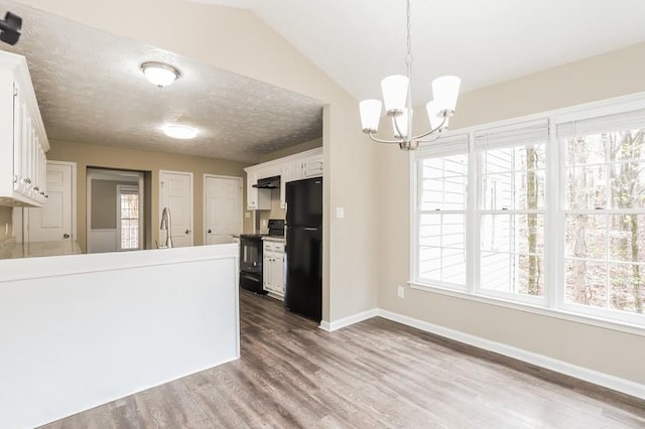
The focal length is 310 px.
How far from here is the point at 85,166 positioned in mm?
5082

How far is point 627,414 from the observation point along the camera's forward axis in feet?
6.81

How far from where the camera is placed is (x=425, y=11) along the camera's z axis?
8.21 feet

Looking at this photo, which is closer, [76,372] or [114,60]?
[76,372]

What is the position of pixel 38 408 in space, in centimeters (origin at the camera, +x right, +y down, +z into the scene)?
(-184, 126, 200)

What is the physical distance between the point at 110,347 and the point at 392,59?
346 centimetres

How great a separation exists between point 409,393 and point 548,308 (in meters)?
1.49

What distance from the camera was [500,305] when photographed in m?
3.01

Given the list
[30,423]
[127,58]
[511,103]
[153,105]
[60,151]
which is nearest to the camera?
[30,423]

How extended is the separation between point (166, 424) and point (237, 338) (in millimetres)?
961

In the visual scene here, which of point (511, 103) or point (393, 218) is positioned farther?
point (393, 218)

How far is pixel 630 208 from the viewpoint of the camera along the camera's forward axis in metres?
2.39

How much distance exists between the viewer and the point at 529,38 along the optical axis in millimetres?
2500

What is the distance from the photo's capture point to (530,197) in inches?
114

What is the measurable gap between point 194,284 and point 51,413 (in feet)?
3.81

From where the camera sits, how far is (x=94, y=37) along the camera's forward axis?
2.20 meters

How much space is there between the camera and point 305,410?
212 cm

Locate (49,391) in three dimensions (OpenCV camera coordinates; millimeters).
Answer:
(-1800, 1168, 2031)

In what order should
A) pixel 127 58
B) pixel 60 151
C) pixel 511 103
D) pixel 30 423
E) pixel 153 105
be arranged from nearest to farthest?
pixel 30 423, pixel 127 58, pixel 511 103, pixel 153 105, pixel 60 151

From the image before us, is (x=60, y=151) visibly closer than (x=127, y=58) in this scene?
No

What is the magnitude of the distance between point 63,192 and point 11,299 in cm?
380

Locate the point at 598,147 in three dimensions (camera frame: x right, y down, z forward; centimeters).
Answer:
(229, -56, 255)

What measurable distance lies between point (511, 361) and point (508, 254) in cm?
98
